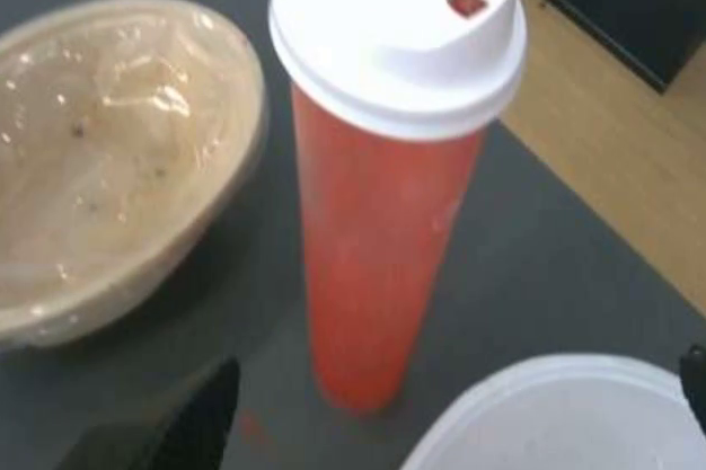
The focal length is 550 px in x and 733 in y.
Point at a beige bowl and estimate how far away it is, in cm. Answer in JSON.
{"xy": [40, 174], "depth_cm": 31.7}
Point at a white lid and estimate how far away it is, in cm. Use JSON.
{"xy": [402, 33], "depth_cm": 16.4}
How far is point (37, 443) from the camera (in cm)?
28.0
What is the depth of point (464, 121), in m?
0.175
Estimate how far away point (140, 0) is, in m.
0.338
